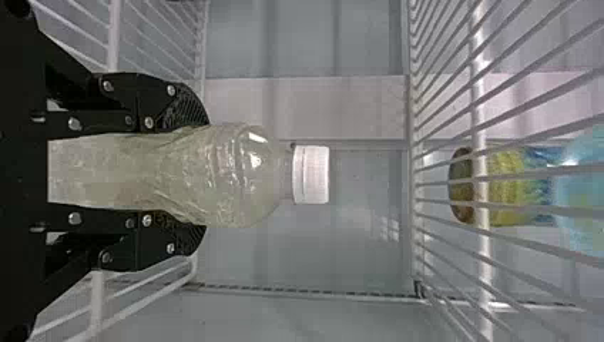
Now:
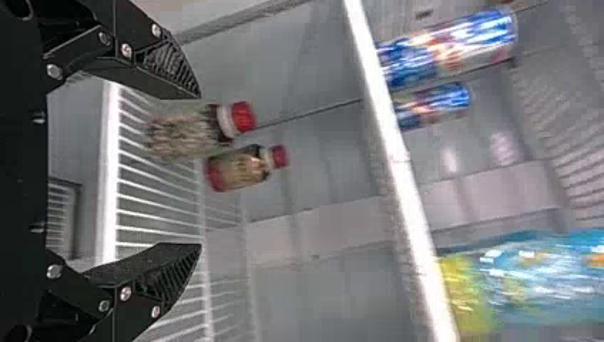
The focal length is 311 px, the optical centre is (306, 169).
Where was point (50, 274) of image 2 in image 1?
on the gripper
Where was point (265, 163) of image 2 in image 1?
out of view
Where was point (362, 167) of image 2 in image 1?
[386, 34]
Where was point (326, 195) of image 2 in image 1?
[326, 64]
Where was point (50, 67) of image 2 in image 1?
on the gripper
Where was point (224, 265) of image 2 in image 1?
hidden
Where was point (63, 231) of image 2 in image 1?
out of view
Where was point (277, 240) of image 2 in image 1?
[243, 110]
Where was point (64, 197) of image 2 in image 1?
out of view
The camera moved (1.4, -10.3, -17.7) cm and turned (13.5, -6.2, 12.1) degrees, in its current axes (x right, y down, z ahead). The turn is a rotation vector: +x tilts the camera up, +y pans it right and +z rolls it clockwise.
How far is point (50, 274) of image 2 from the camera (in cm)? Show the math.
Match in image 1: it moves with the camera, so can't triangulate
Depth ≈ 8.8 cm
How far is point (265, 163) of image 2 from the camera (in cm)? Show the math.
Match in image 1: out of view, so can't triangulate
Depth ≈ 49.2 cm
